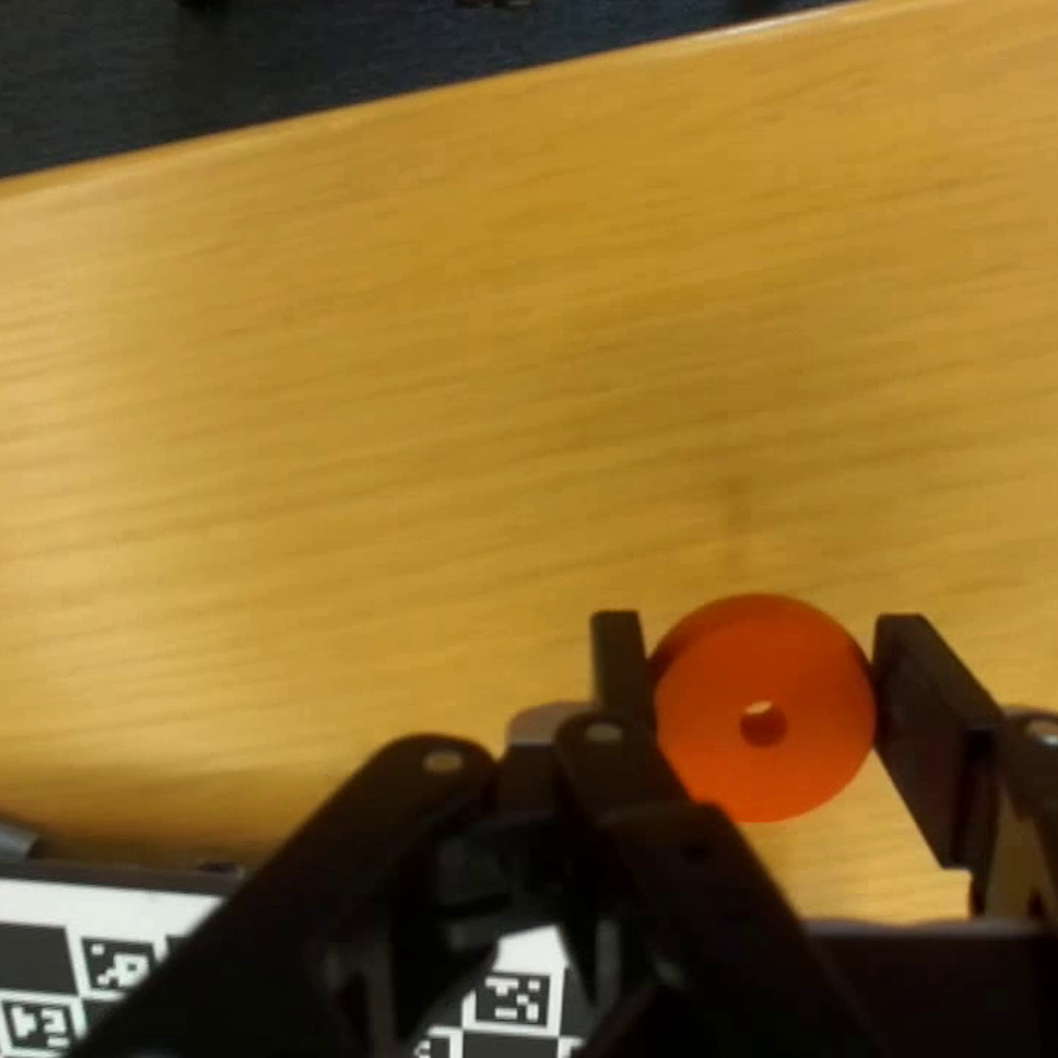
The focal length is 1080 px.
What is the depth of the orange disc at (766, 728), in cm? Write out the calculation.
Actual size: about 3.6 cm
Edge pixels: (756, 593), (774, 822)
Size in pixels = sqrt((774 - 756)^2 + (822 - 593)^2) = 230 px
Distance from the camera = focal length * actual size / size in pixels = 1080 * 3.6 / 230 = 16.9 cm
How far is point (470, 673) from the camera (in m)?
0.21
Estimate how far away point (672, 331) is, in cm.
18.9
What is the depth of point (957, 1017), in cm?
8.6
